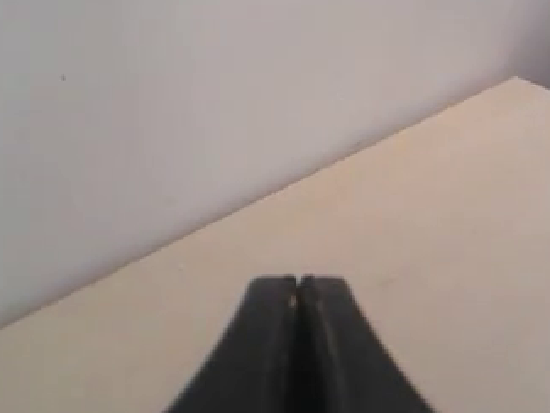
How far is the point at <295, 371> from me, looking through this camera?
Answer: Somewhere near 9.9 centimeters.
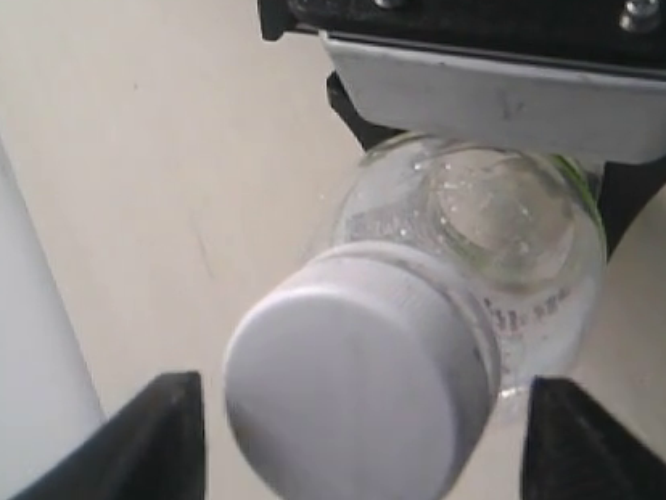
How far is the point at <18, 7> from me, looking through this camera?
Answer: Somewhere near 56.8 centimeters.
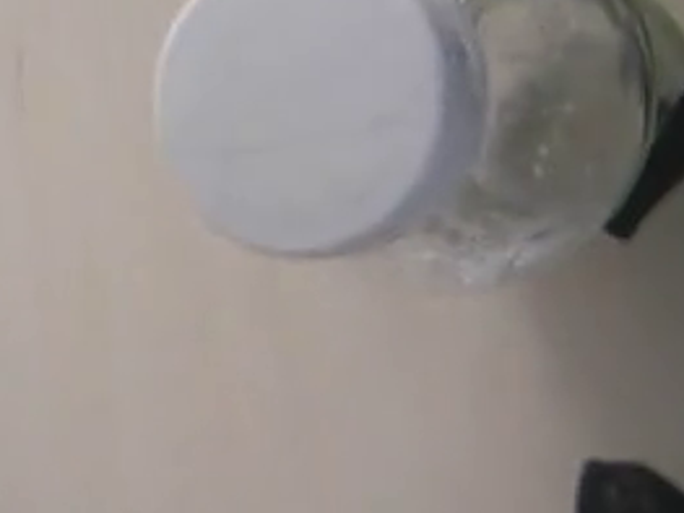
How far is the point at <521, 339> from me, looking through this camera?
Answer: Somewhere near 38.0 centimeters.
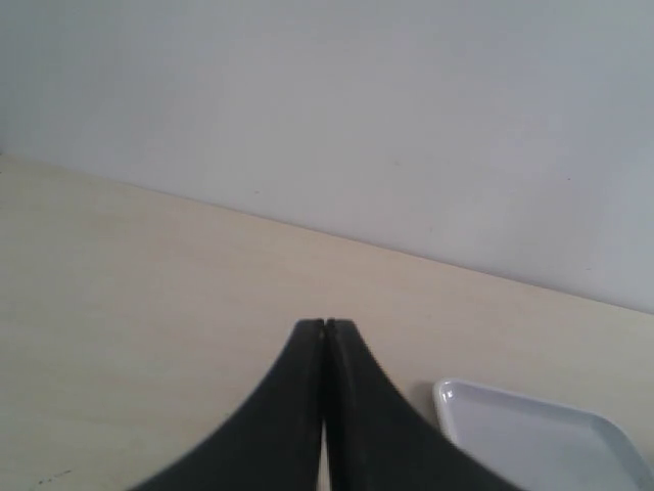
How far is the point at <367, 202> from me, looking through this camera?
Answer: Somewhere near 70.5 centimeters.
